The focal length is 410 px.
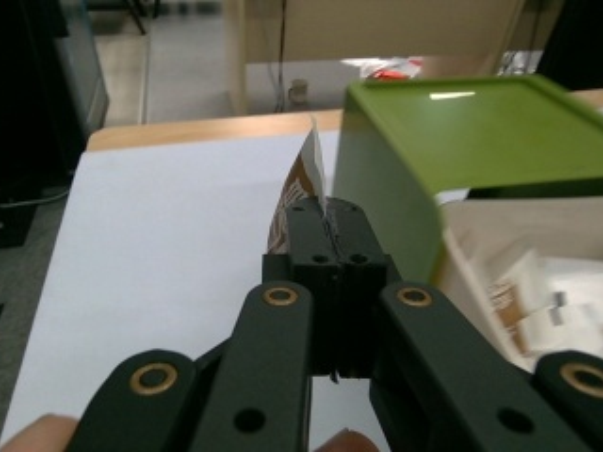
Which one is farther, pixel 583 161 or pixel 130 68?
pixel 130 68

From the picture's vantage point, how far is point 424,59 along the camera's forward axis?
2252mm

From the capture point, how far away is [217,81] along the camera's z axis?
87.39 inches

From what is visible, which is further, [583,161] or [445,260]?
[583,161]

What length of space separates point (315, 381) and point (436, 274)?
0.356 ft

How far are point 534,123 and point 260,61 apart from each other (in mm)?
1486

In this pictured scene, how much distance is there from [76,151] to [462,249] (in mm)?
1431

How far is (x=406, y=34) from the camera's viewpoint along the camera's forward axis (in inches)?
64.55

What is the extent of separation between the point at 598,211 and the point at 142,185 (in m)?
0.340

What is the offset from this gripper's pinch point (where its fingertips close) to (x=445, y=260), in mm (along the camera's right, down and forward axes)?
(53, 12, 54)

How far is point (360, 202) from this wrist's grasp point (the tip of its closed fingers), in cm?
14.3

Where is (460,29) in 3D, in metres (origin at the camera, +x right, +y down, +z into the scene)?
(0.642, -0.797, 1.681)

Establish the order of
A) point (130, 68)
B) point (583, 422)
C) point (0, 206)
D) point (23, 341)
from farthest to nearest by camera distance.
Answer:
point (130, 68), point (0, 206), point (23, 341), point (583, 422)

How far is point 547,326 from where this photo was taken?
17.9 cm

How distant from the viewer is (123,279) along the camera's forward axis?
288 millimetres

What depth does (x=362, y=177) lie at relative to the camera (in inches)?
9.62

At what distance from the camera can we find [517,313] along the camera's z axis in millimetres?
176

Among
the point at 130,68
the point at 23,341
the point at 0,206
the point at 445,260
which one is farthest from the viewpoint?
the point at 130,68

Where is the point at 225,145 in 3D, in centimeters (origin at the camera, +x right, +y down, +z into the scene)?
(-8.3, -8.7, 43.9)

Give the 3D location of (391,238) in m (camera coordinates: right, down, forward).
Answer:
(0.045, 0.006, 0.212)

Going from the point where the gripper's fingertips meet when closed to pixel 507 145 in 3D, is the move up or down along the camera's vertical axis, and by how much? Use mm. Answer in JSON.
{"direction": "up", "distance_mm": 42}

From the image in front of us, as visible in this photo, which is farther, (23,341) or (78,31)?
(78,31)

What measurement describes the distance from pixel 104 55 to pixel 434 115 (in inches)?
109.25

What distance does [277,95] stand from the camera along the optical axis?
6.433 feet

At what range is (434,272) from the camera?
0.172 meters

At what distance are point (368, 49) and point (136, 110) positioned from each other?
43.15 inches

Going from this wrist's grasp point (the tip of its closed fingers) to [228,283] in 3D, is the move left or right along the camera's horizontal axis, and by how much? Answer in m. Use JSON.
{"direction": "left", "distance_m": 0.057}
